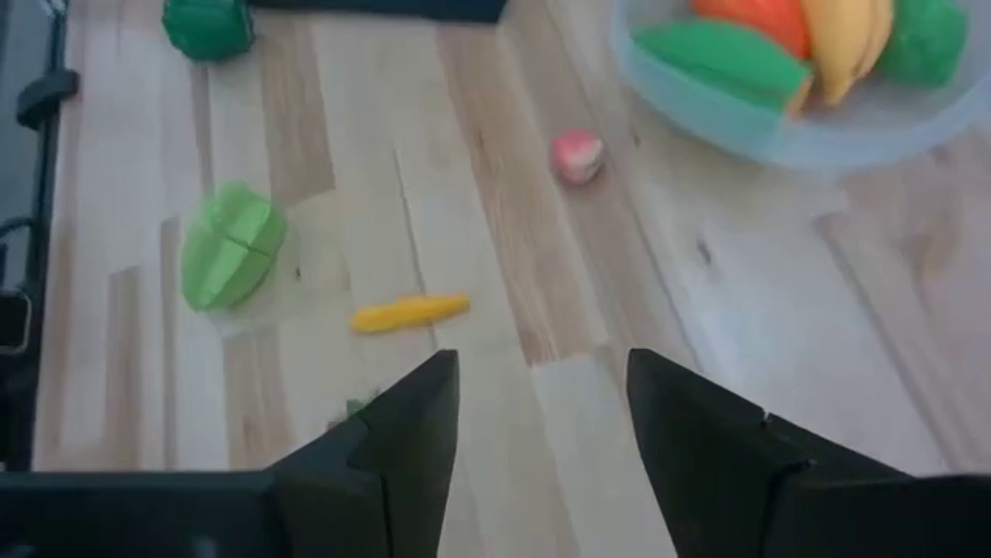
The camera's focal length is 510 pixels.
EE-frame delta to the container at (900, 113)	7.4 in to the right, 1.9 in up, 6.5 in forward
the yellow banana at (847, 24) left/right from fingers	5.9 in to the right
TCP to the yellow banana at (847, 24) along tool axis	6.4 in
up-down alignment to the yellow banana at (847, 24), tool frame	3.4 in up
